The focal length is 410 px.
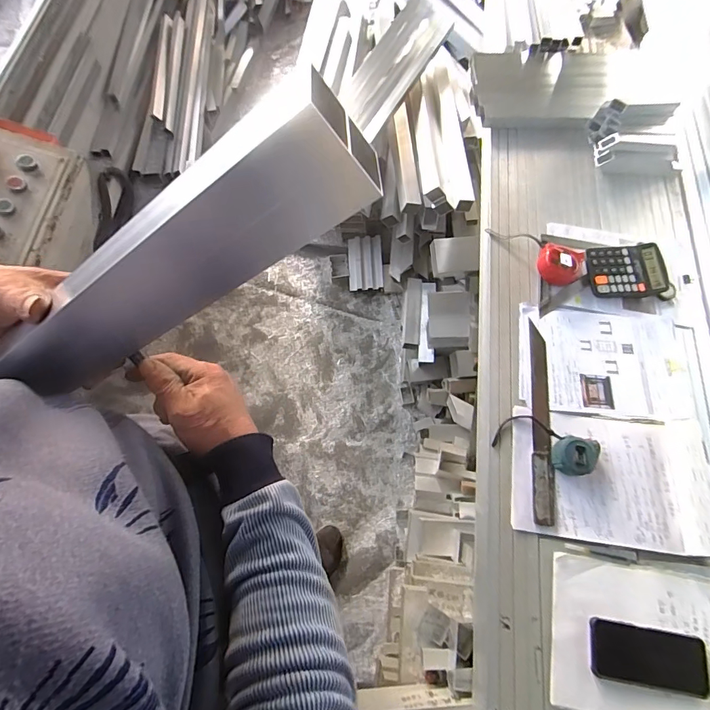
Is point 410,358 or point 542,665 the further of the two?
point 410,358

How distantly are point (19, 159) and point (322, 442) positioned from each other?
39.22 inches

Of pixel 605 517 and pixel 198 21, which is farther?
pixel 198 21

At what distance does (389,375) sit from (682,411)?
80.4 centimetres

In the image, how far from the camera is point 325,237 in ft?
5.181

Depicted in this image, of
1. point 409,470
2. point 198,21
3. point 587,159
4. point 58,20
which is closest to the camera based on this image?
point 587,159

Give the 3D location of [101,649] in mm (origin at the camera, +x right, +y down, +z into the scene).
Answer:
(-102, 118, 165)

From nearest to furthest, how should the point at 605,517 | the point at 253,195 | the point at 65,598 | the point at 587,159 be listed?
1. the point at 65,598
2. the point at 253,195
3. the point at 605,517
4. the point at 587,159

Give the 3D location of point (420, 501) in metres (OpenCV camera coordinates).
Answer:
(0.182, 0.407, 1.150)

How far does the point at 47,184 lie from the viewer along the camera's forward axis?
2.604 feet

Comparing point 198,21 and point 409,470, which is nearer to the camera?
point 409,470

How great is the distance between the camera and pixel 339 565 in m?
1.186

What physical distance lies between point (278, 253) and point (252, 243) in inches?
0.64

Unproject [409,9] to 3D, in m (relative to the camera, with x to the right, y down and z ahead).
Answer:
(0.188, -1.184, 1.413)

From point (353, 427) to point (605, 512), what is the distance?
0.774m

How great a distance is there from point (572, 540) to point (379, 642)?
0.713 metres

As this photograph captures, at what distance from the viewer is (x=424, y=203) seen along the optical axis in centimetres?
122.5

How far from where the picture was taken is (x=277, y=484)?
357mm

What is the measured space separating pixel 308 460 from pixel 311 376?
10.86 inches

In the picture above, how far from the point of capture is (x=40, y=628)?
0.155 meters

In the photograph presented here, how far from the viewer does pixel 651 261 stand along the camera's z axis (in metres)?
0.830

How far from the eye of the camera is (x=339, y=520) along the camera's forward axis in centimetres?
123.8

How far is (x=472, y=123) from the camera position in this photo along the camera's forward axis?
4.462 ft
